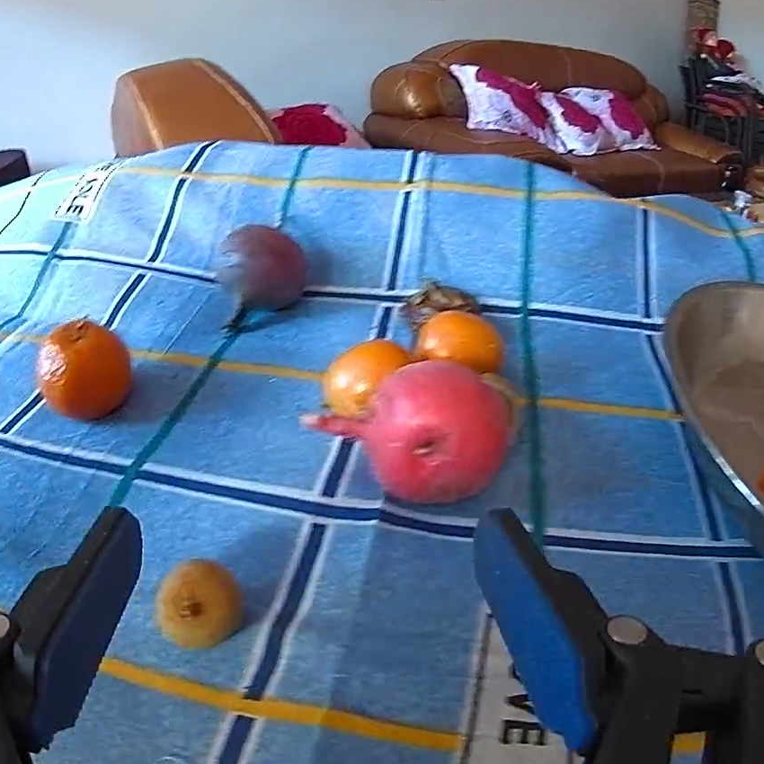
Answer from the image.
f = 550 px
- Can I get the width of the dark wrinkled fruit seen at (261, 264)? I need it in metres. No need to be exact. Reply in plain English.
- Around 0.05 m across.
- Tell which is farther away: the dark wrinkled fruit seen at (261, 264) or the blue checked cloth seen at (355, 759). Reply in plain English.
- The dark wrinkled fruit.
